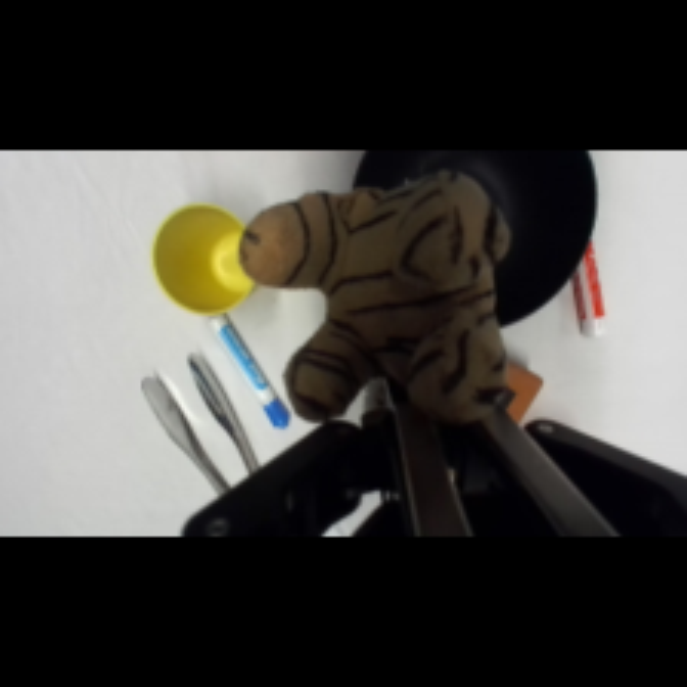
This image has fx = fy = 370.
Depth of the point at <139, 197> from the viewer, in inches? Format: JSON
Answer:
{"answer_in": 13.4}
Depth of the point at <489, 176> from the viewer, in inches? Format: JSON
Answer:
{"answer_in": 12.4}
Depth of the point at <529, 213> from the viewer, in inches? Format: JSON
Answer:
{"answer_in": 12.2}
